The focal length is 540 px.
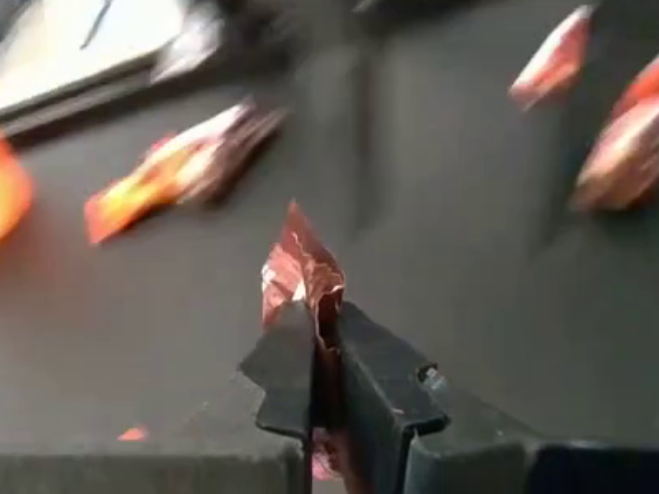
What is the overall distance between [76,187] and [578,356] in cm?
40.8

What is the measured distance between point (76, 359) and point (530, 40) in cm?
37.7

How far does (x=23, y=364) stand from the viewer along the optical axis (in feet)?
1.084

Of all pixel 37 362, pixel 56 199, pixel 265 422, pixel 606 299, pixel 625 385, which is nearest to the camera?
pixel 265 422

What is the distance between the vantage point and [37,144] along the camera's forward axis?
1.760ft

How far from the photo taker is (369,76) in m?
0.167

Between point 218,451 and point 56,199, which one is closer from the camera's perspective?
point 218,451

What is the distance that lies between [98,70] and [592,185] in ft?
1.660

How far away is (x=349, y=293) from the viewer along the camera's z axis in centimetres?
29.4

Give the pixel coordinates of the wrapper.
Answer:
(299,260)

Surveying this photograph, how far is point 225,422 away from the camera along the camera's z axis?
0.196 ft

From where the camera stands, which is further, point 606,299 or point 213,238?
point 213,238

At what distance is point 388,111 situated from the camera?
389mm

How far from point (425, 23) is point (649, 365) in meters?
0.327

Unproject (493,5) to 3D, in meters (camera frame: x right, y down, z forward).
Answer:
(0.129, -0.192, 0.438)

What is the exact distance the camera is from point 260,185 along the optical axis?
37.8 centimetres

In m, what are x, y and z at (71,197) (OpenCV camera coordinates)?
(-0.227, -0.043, 0.448)

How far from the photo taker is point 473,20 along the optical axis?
0.432 meters
